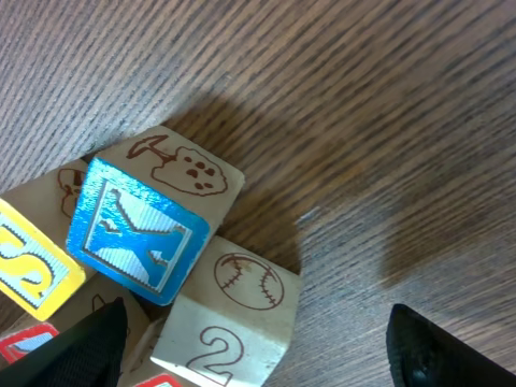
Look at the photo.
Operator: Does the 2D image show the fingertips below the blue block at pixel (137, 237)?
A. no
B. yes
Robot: B.
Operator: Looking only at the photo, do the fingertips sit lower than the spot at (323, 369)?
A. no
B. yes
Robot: A.
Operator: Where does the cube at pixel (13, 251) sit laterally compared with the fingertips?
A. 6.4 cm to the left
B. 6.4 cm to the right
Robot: A.
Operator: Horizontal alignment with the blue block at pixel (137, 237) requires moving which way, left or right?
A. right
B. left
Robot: B.
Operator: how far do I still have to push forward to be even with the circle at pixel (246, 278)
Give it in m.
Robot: 0.006 m
